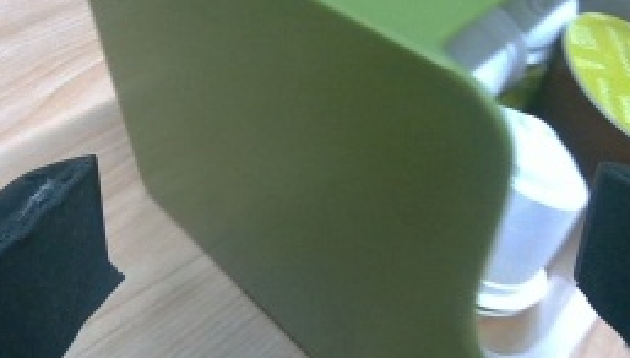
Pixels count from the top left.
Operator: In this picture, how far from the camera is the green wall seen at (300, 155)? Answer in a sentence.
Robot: In camera coordinates, the green wall seen at (300, 155) has a depth of 114 mm.
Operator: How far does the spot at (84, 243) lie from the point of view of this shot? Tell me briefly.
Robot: The depth at the spot at (84, 243) is 86 mm.
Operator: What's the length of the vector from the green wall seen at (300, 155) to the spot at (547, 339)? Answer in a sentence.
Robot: The green wall seen at (300, 155) and the spot at (547, 339) are 75 mm apart.
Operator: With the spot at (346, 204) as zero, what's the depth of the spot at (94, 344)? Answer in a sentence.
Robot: Seen from the camera, the spot at (94, 344) lies further off than the spot at (346, 204) by about 67 mm.
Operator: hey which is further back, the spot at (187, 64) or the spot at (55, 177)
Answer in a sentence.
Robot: For the spot at (187, 64) versus the spot at (55, 177), the deeper object is the spot at (187, 64).
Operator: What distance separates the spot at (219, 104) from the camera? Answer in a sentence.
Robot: Relative to the camera, the spot at (219, 104) sits at a depth of 130 mm.
